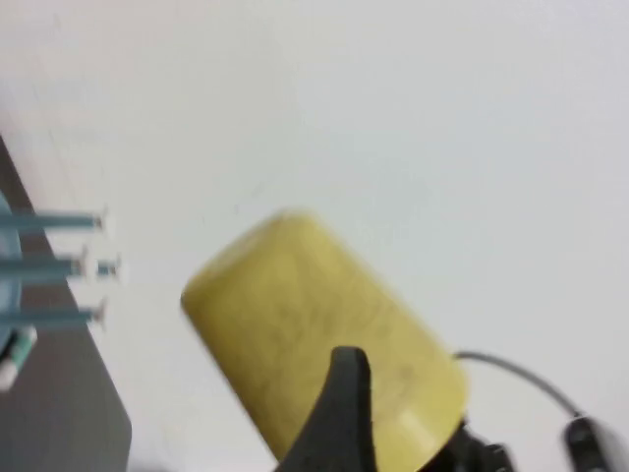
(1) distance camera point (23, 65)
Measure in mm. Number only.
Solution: 646
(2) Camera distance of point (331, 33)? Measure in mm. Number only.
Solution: 602
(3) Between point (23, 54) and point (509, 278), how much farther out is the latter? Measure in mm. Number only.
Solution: 161
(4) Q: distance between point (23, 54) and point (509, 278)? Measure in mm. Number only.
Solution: 639
